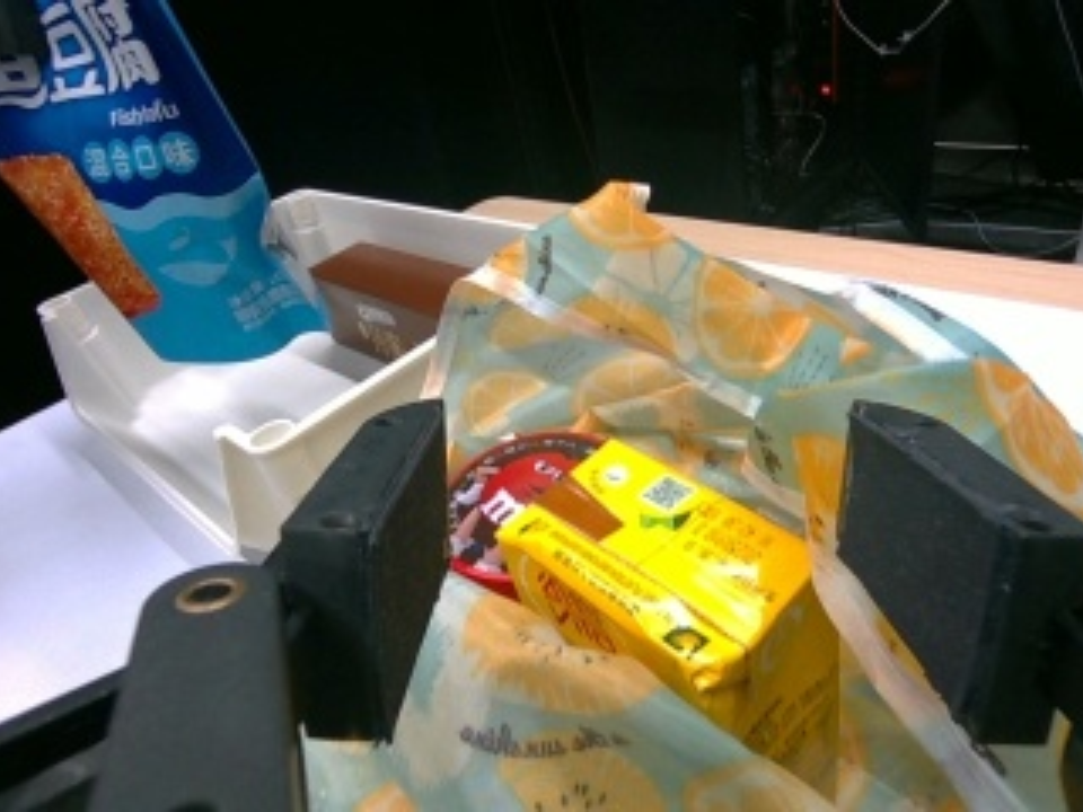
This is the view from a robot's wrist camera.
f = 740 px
The estimated width of the yellow carton at x=665, y=576 is four centimetres.
At its longest, the yellow carton at x=665, y=576 measures roughly eight centimetres.
The fruit-print cloth bag at x=621, y=336 appears at a camera distance of twenty-four centimetres.
